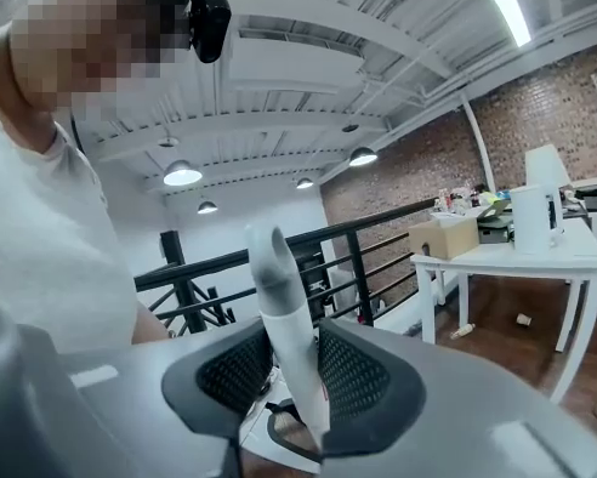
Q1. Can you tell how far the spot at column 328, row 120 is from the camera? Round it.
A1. That's 2.9 m.

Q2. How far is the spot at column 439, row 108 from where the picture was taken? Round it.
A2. 2.4 m.

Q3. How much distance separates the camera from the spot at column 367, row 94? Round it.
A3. Somewhere near 2.5 m.

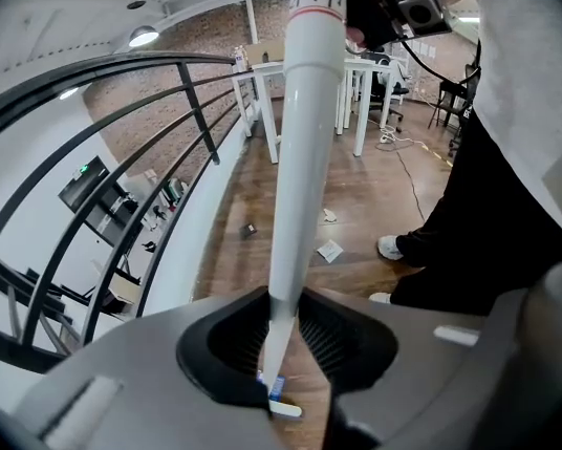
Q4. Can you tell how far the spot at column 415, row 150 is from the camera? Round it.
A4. That's 1.3 m.

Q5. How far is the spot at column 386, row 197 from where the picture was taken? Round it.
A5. 0.9 m.

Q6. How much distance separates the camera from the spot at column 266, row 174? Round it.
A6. Somewhere near 1.2 m.

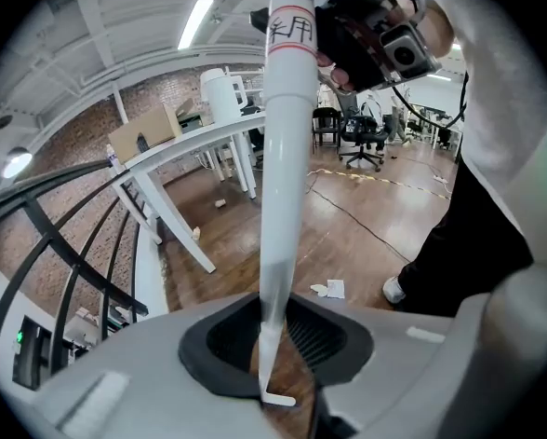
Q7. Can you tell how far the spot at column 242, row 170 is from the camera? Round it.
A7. That's 1.3 m.

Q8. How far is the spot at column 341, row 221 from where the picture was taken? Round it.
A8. 1.0 m.

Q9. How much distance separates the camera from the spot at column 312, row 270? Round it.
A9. Somewhere near 0.8 m.

